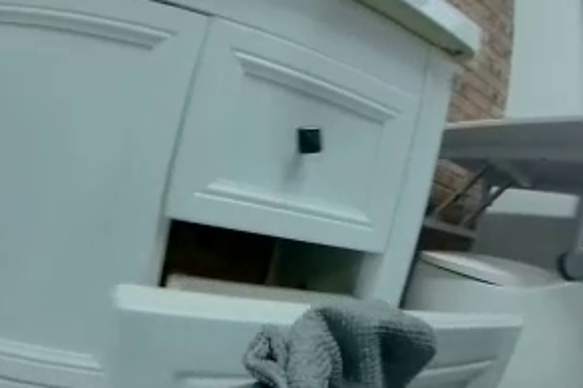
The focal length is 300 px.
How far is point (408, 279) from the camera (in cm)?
73.7
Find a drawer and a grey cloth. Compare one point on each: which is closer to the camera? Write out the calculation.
Drawer: pixel (241, 174), depth ≈ 32.8 cm
Grey cloth: pixel (379, 347), depth ≈ 11.7 cm
Comparison: 11.7 < 32.8
Answer: grey cloth
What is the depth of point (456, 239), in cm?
101.1
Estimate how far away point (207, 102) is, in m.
0.300
